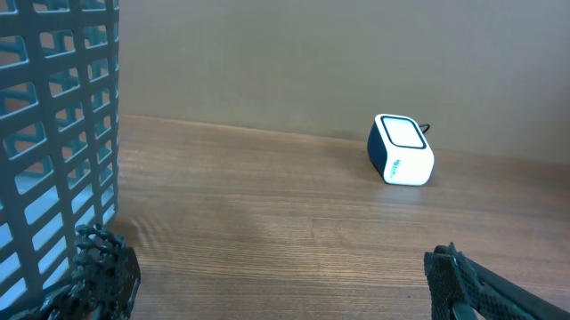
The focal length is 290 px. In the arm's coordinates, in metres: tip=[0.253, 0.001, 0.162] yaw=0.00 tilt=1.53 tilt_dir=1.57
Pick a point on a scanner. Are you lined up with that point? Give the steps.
Scanner: at (402, 148)
Where the gripper would land if lowered straight down: below the image
Gap right in the image ≈ 0.214 m
Gap up in the image ≈ 0.370 m
Image right, in the arm's axes = (cos(yaw), sin(yaw)) = (cos(0.00), sin(0.00)) = (1.000, 0.000)
Image up, in the arm's axes = (-sin(yaw), cos(yaw)) = (0.000, 1.000)
Move = gap right × image right + gap up × image up = 0.214 × (1.000, 0.000) + 0.370 × (0.000, 1.000) = (0.214, 0.370) m
Goal = tip + move = (0.253, 0.001) + (0.214, 0.370) = (0.467, 0.371) m
Length of the move = √(0.214² + 0.370²) = 0.427 m
Lined up (within 0.02 m)? 0.427 ≥ 0.02, so no
